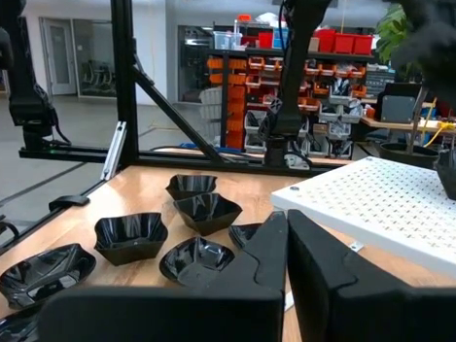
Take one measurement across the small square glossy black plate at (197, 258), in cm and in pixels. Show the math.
True size ≈ 6.8 cm
Edge pixels: (175, 281), (213, 243)
Size in the image = √((213 - 175)² + (281 - 243)²) = 54 px
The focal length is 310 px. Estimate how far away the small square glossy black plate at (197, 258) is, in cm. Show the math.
Depth = focal length × true size / size in the image = 310 × 6.8 / 54 = 39.0 cm
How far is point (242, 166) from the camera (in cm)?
78.6
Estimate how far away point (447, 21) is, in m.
0.327
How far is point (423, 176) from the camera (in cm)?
36.5
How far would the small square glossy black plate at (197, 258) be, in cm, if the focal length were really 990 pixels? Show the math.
Depth = focal length × true size / size in the image = 990 × 6.8 / 54 = 124.7 cm
